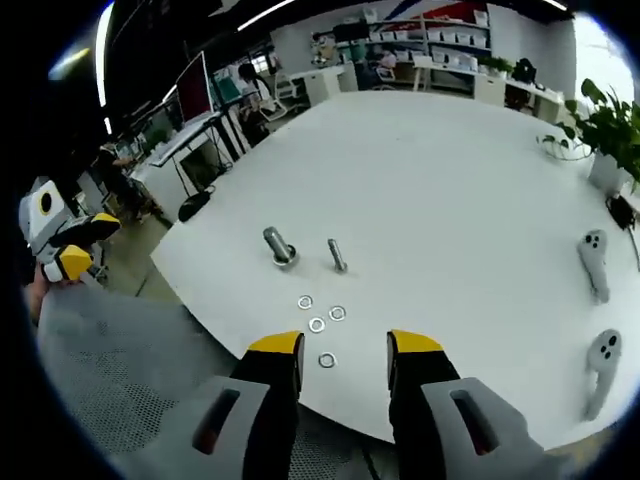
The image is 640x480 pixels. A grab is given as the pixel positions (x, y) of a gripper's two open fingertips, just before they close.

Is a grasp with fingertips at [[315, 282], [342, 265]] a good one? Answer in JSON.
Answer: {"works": false, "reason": "slips"}

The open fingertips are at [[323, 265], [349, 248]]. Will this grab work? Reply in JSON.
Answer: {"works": true}

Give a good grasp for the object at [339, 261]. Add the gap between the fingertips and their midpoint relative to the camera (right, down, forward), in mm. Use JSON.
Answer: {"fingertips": [[326, 252], [348, 260]], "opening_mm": 30, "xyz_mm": [2, 20, 252]}

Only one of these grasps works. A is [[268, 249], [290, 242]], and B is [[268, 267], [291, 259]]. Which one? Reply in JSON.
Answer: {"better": "A", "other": "misses"}

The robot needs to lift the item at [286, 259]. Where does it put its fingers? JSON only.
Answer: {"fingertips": [[258, 257], [299, 235]]}

